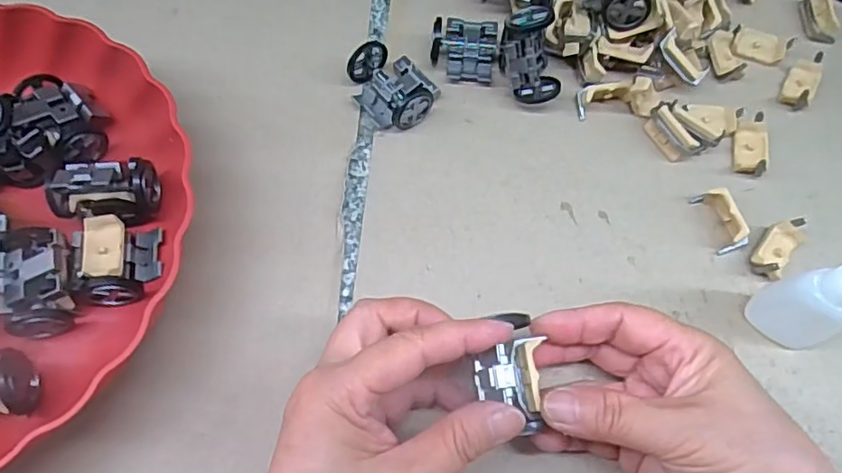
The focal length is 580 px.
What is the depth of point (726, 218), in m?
0.317
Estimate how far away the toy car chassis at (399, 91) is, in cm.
34.6
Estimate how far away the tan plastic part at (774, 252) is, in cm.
31.7
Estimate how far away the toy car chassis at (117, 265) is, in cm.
29.3
